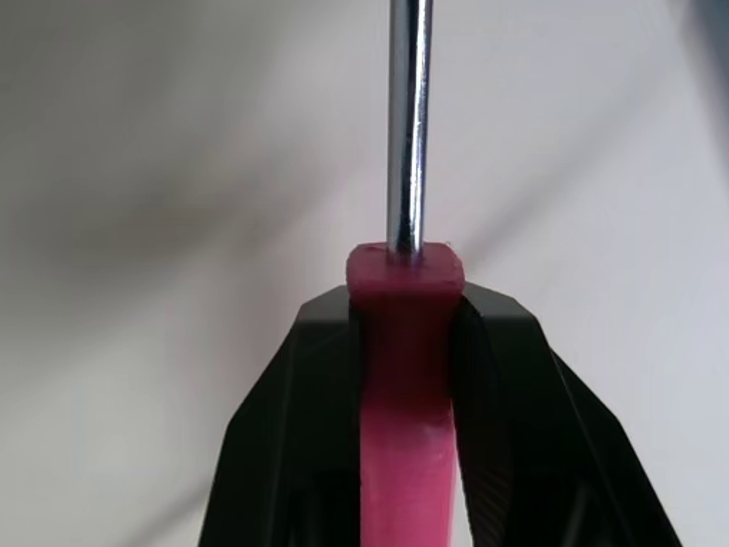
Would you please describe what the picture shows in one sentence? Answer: A tool with a pink handle and a silvery shaft, which looks like a screwdriver, is between two black gripper fingers in front of a blurry whitish surface.
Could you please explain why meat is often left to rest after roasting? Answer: Resting lets the juices settle back through the meat, so it stays moister when sliced.
If I'm looking through this camera, how far away is the screwdriver at (409, 102)? Round it. Write numbers in words. Answer: eight centimetres
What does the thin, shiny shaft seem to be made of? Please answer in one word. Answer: Metal
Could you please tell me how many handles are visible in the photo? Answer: Just one
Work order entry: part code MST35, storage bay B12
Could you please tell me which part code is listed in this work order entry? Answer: MST35
